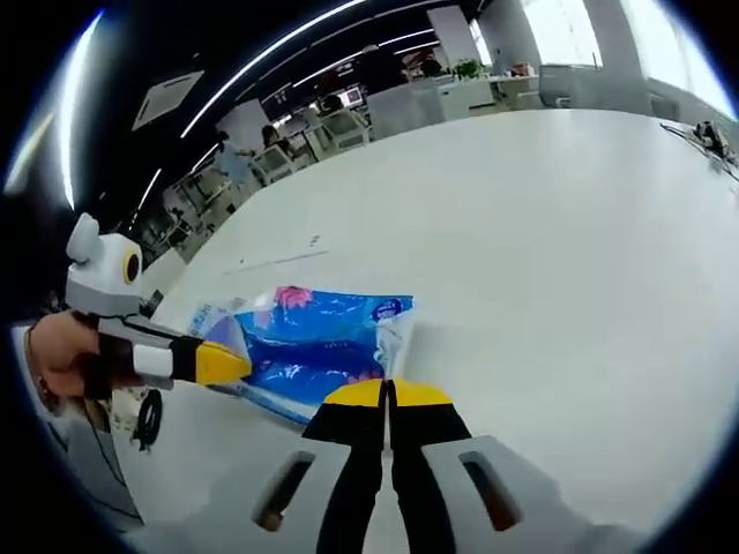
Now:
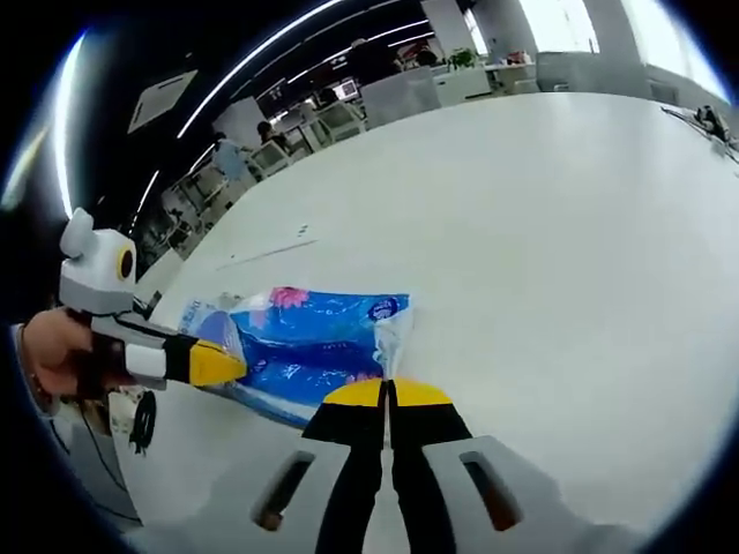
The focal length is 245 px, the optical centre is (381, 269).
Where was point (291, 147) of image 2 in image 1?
[294, 151]
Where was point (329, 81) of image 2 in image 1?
[334, 88]
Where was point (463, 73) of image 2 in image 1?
[467, 83]
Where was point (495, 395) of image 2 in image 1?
[492, 395]
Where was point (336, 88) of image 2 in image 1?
[341, 95]
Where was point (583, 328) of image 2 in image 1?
[573, 337]
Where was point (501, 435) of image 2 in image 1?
[497, 431]
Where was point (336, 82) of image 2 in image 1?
[341, 89]
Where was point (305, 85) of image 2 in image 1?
[309, 90]
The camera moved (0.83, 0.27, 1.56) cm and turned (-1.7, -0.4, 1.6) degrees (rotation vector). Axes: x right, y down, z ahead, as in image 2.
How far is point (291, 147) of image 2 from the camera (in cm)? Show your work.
Match in image 1: (294, 151)
Lens distortion: too large to triangulate
Depth by eye ≈ 272.5 cm
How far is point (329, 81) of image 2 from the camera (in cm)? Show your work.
Match in image 1: (334, 88)
Lens distortion: too large to triangulate
Depth by eye ≈ 239.9 cm
